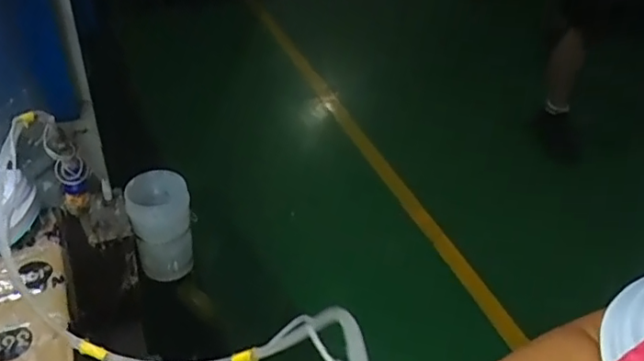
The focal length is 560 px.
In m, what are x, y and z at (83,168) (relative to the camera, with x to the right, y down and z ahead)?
(-0.243, -0.012, 0.575)

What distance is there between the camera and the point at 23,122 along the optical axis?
1.528ft

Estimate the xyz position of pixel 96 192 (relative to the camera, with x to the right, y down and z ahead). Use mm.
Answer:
(-268, 14, 673)

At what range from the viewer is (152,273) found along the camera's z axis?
0.730 meters

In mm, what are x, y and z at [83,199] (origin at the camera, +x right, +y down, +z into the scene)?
(-249, 20, 589)

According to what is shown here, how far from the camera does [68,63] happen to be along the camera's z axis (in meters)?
0.683

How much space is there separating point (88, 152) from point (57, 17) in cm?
17.6

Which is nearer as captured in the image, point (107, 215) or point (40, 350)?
point (40, 350)

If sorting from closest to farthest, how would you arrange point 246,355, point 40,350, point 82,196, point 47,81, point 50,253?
point 246,355, point 40,350, point 50,253, point 82,196, point 47,81

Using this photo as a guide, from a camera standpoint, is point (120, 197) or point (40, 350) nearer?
point (40, 350)

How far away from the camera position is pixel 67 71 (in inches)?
26.82

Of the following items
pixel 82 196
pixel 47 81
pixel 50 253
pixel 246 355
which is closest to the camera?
pixel 246 355

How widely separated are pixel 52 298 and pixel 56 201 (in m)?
0.141

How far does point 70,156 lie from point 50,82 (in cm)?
14.6

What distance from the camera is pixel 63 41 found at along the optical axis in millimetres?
665

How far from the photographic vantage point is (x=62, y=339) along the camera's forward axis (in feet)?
1.519

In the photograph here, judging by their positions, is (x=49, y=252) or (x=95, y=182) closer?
(x=49, y=252)

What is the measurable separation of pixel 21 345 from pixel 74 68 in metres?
0.369

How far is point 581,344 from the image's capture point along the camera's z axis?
0.311 metres

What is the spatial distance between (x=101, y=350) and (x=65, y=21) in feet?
1.367

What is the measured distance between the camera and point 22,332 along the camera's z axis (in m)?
0.467

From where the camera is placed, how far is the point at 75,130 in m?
0.721

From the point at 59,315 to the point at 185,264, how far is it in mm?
245
